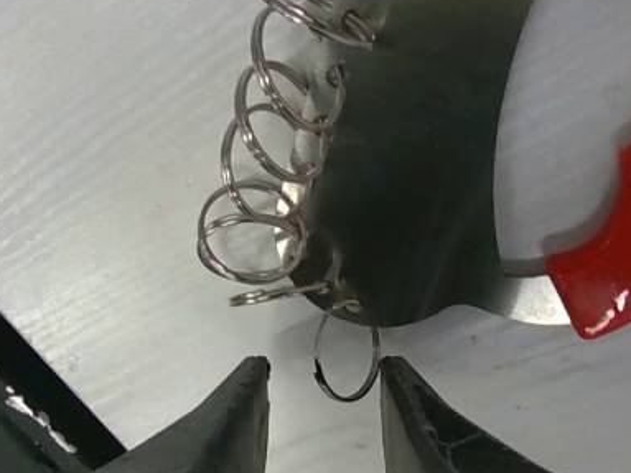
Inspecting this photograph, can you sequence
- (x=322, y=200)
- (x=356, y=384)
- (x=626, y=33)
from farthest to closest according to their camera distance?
(x=356, y=384) → (x=322, y=200) → (x=626, y=33)

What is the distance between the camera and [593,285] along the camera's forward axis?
0.129 meters

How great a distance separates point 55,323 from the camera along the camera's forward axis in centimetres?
16.4

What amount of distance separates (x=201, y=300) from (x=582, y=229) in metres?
0.086

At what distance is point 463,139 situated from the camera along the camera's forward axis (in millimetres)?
124

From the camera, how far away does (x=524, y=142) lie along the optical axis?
0.123 m

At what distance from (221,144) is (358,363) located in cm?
6.0

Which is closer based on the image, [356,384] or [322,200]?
[322,200]

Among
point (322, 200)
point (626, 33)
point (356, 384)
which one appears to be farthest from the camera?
point (356, 384)

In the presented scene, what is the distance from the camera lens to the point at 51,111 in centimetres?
13.8

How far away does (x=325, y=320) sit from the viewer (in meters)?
0.149

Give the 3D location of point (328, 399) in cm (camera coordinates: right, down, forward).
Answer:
(0.3, 4.1, 16.0)

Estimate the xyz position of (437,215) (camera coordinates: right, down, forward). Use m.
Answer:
(0.025, -0.004, 0.131)

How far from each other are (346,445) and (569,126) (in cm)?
9.6

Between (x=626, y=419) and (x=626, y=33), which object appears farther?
(x=626, y=419)

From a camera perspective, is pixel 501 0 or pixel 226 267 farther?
pixel 226 267

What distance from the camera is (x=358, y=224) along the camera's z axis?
135mm

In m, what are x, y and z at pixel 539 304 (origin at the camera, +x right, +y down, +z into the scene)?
(0.048, 0.015, 0.136)

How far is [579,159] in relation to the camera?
12.2 centimetres

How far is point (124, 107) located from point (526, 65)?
0.258 feet

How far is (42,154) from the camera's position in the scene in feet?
0.469

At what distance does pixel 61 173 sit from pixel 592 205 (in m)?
0.112

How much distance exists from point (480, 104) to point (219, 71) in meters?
0.050
